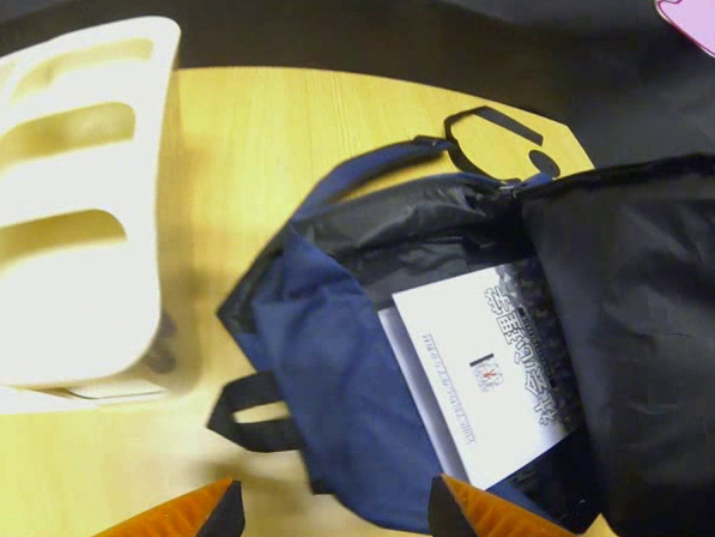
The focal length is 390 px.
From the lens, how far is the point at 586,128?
0.482 metres

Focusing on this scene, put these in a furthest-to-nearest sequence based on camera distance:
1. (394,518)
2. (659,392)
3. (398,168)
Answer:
(398,168)
(394,518)
(659,392)

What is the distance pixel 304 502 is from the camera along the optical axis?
219mm

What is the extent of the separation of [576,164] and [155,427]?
645 millimetres

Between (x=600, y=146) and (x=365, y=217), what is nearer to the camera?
(x=365, y=217)

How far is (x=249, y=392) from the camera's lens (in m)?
0.233

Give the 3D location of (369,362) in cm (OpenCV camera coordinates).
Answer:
(0.9, 7.3, 25.4)

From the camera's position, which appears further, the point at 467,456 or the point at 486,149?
the point at 486,149

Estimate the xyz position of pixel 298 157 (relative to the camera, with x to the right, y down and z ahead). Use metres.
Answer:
(-0.057, -0.128, 0.366)

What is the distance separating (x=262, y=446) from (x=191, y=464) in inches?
2.26

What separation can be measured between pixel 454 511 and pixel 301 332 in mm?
164

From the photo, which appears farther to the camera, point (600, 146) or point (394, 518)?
point (600, 146)

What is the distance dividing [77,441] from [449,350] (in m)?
0.290

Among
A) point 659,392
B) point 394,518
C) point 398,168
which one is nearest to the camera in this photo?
point 659,392

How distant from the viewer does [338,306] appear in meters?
0.262

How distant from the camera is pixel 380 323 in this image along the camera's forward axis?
266 millimetres

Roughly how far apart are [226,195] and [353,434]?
249 millimetres

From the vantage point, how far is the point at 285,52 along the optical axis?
402 millimetres

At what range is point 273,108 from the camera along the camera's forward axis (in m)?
0.392

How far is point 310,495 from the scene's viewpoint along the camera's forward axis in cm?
22.2

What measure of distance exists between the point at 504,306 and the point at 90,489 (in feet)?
1.189

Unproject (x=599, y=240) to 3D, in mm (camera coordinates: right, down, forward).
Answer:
(153, -27, 207)

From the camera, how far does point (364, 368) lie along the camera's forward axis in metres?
0.251
